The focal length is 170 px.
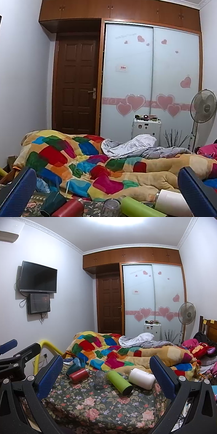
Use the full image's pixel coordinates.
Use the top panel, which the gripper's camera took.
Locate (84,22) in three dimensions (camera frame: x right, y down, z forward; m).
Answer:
(-0.381, -1.378, 2.444)

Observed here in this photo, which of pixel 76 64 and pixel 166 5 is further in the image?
pixel 76 64

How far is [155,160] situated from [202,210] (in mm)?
986

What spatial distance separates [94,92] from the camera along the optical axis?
304.8 cm

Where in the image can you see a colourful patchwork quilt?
(106, 168)

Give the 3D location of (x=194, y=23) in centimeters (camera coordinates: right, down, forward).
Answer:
(138.7, -141.2, 224.8)

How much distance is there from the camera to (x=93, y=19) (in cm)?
232.7

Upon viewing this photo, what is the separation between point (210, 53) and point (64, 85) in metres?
2.54

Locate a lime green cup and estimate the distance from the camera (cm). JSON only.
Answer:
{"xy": [144, 213], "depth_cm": 43.7}

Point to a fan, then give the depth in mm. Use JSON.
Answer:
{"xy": [202, 105], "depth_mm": 1848}

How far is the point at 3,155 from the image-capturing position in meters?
1.61

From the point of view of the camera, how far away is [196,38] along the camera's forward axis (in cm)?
228.7

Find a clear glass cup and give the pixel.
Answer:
(110, 215)

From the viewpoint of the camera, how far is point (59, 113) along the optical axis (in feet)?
10.26

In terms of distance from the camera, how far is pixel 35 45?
234.9 cm

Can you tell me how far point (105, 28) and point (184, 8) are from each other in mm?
1349

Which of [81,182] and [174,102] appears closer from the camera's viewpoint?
[81,182]

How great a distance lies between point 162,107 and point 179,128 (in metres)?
0.43

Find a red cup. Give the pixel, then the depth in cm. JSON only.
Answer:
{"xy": [68, 212], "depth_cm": 43.9}

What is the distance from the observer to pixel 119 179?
0.90 m

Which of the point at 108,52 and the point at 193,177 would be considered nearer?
the point at 193,177

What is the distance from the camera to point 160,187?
2.647ft

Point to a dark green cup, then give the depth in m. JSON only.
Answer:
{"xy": [52, 203], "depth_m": 0.462}
